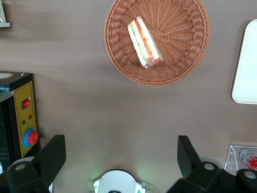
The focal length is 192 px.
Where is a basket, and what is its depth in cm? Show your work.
Location: (185, 15)
Edges: (104, 32), (209, 32)
Size in pixels = 209 - 104 = 105 px
Actual size ≈ 29.1 cm
Depth = focal length * actual size / size in pixels = 192 * 29.1 / 105 = 53.2 cm
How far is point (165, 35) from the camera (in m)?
0.569
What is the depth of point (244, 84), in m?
0.613
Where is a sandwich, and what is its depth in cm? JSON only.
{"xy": [144, 43], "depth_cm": 49.9}
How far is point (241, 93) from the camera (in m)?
0.622
